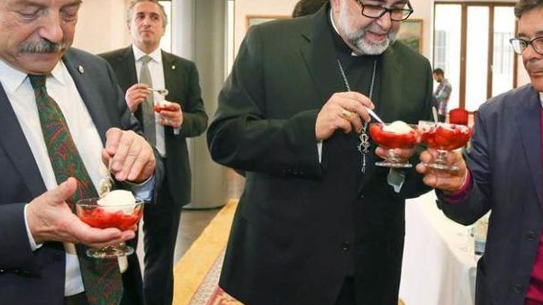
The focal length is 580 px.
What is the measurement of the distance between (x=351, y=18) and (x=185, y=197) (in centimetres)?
198

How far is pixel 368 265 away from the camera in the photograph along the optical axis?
190 centimetres

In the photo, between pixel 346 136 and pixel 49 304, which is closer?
pixel 49 304

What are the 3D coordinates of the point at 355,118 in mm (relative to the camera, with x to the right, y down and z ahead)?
(246, -100, 1699)

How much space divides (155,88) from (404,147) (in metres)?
2.40

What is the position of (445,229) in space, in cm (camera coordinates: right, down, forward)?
(87, 39, 288)

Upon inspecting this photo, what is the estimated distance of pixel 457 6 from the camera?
48.4 ft

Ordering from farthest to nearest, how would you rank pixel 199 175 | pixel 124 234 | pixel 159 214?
pixel 199 175, pixel 159 214, pixel 124 234

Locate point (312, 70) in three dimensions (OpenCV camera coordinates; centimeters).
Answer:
(14, -28, 195)

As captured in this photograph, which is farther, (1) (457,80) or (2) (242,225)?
(1) (457,80)

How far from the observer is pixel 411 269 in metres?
3.68

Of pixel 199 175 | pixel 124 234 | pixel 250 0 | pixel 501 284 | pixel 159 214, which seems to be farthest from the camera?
pixel 250 0

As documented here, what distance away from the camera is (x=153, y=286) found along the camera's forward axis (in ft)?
11.1

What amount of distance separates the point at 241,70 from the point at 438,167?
73cm

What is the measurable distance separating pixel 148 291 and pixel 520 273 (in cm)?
223

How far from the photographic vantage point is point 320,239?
188cm

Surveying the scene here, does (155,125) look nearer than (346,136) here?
No

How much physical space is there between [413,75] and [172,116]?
5.60 ft

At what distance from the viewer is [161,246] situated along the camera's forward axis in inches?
135

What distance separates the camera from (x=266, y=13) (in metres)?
14.0

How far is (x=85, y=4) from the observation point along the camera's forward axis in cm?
1362

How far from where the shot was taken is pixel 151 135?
351cm

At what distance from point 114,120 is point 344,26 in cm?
79
